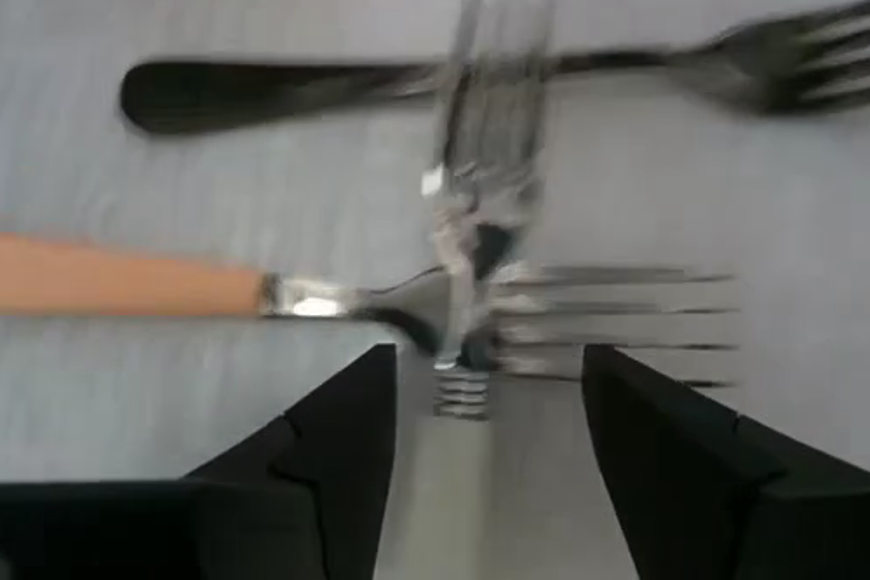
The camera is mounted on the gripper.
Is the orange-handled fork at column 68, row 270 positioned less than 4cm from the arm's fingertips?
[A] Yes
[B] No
B
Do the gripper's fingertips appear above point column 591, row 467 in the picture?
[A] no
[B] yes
B
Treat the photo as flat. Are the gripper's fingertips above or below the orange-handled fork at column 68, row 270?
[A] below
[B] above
A
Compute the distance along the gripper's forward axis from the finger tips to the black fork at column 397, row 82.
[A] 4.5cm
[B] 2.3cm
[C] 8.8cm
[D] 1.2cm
A
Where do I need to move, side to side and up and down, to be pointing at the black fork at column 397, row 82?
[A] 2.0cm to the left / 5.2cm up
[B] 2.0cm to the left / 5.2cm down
A
